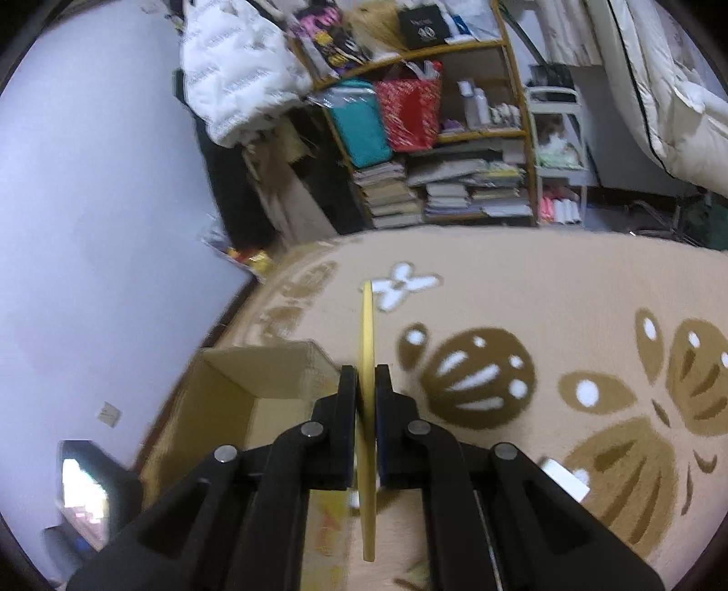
- Locate any box and estimate the distance from the camera (cm). Answer in JSON.
- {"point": [245, 377], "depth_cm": 27.6}
- Estimate how far from the lens the spot at [264, 458] is. [cm] Answer in JSON.
- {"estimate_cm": 6.8}
